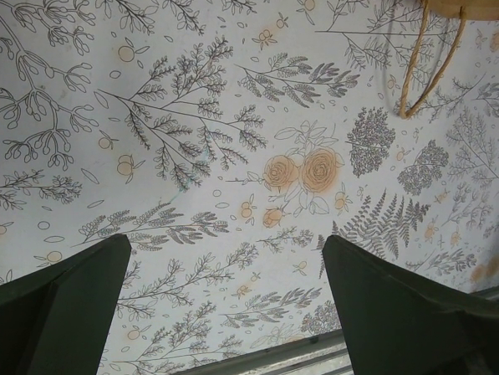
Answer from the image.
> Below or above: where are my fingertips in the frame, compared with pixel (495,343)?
above
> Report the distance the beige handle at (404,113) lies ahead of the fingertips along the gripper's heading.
0.165 m
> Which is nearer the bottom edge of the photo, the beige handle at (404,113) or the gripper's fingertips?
the gripper's fingertips
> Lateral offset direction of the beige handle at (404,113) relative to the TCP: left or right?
right
